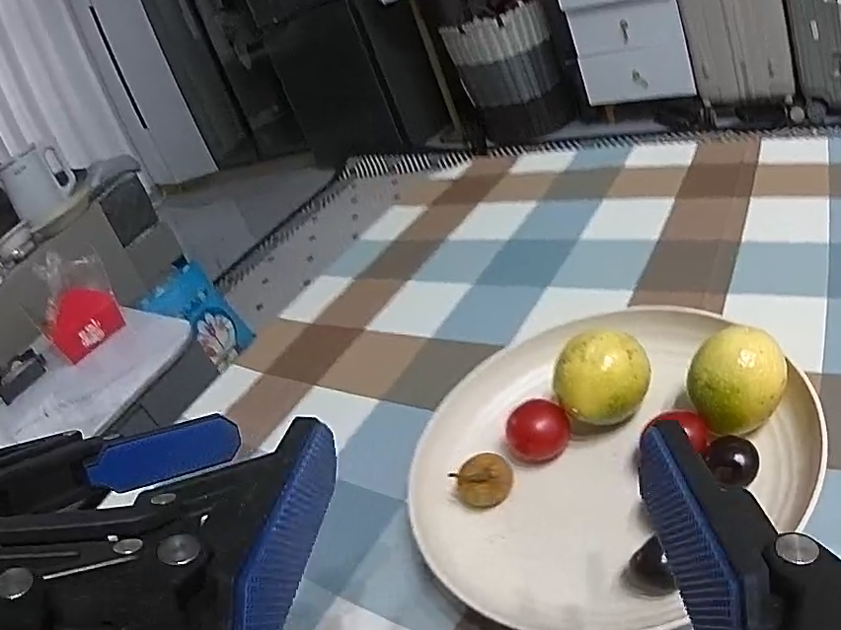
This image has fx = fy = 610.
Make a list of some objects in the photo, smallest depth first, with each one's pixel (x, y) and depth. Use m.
- dark purple grape: [648, 566], 0.214 m
- dark purple grape: [732, 460], 0.239 m
- yellow green citrus fruit: [737, 379], 0.250 m
- small brown fruit: [484, 480], 0.279 m
- yellow green citrus fruit: [602, 377], 0.282 m
- red cherry tomato: [538, 430], 0.289 m
- red paper box: [84, 318], 0.834 m

